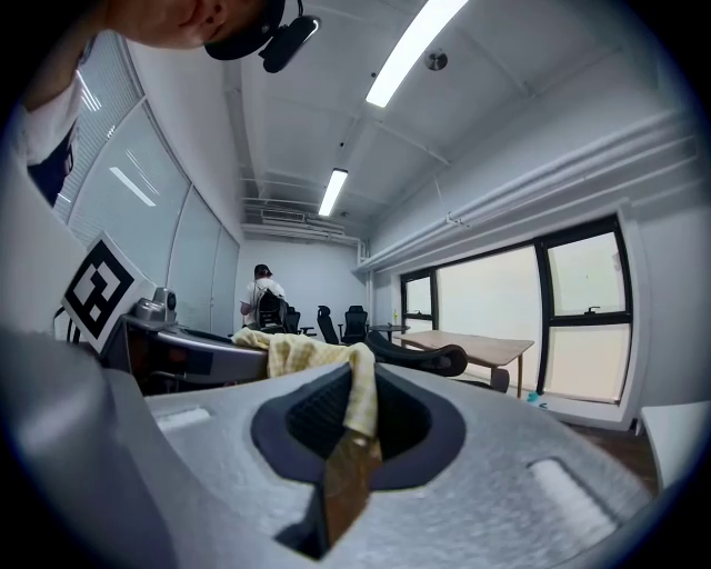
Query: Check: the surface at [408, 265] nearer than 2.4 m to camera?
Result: no
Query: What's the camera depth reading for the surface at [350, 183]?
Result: Maybe 3.11 m.
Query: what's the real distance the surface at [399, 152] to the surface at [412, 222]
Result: approx 1.27 m
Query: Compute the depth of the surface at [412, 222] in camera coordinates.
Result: Somewhere near 3.03 m.
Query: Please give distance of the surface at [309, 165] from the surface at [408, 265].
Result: My estimate is 2.74 m.
